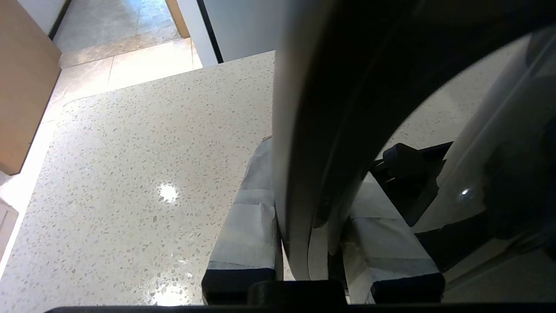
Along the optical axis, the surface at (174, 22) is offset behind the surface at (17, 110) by 0.48 m.
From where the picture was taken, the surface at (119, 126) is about 0.37 m away.
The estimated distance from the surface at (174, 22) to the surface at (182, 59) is 0.38 m.
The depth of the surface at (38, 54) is 1.87 m.
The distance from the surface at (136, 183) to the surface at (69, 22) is 3.11 m.
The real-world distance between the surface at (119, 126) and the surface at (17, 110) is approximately 1.79 m.
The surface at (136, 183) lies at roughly 0.31 m from the camera.
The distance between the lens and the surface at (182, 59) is 1.91 m.
